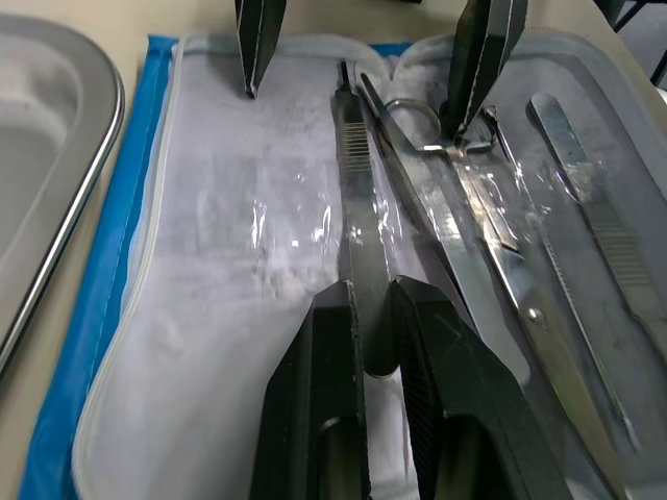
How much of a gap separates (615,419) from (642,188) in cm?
8.0

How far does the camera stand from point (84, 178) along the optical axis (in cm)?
11.6

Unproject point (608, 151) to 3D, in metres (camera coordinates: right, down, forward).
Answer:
(0.097, -0.035, 0.144)

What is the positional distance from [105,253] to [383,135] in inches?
3.77

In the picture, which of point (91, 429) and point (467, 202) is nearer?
point (91, 429)

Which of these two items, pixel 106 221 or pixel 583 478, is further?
pixel 106 221

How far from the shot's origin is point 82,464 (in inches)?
3.55

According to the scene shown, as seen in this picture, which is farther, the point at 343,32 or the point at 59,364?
the point at 343,32

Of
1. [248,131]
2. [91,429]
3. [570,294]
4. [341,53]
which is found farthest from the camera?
[341,53]

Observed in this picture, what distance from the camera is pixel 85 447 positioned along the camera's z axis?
0.301ft

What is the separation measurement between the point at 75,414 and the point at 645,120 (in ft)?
0.680

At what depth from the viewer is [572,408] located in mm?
101

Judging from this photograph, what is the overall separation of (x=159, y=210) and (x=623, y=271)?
0.458 feet

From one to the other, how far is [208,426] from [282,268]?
0.146 ft

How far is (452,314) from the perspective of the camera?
77mm

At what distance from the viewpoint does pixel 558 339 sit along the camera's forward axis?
110 millimetres

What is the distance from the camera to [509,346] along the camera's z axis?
0.108 m

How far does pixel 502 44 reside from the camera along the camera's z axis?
0.436 ft

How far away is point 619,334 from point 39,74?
207mm

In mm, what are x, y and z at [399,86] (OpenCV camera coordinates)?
(25, -62, 157)

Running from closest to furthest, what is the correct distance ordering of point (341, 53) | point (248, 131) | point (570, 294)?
point (570, 294), point (248, 131), point (341, 53)

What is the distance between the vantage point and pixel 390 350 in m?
0.098

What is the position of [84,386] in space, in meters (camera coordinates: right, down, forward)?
(-0.062, 0.034, 0.100)
